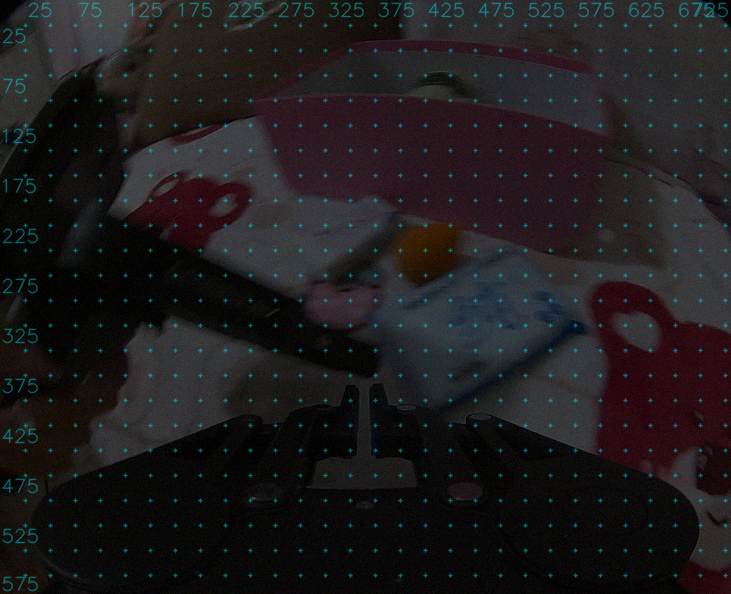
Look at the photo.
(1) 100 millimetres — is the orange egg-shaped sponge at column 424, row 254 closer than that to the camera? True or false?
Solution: false
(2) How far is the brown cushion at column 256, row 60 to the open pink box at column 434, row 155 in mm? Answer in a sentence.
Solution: It's about 405 millimetres.
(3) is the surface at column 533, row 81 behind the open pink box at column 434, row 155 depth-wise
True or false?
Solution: true
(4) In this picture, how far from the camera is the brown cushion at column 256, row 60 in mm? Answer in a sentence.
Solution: I'd say 402 millimetres.
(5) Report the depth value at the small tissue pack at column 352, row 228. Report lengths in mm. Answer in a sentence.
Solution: The depth is 262 millimetres.
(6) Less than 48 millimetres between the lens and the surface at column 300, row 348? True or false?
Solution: false
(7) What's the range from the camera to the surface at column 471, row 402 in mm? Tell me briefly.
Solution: Somewhere near 180 millimetres.
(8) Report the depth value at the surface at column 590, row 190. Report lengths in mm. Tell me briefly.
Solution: Approximately 171 millimetres.
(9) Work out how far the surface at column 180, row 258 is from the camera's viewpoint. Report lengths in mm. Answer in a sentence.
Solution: Its depth is about 83 millimetres.
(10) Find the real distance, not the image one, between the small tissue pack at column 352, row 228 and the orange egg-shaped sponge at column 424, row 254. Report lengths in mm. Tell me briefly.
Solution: About 74 millimetres.
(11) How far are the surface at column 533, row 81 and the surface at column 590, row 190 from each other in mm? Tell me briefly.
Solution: About 211 millimetres.
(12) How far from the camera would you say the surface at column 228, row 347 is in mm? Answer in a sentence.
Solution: Its depth is about 236 millimetres.
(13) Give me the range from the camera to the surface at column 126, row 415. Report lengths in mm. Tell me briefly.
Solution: Roughly 215 millimetres from the viewpoint.
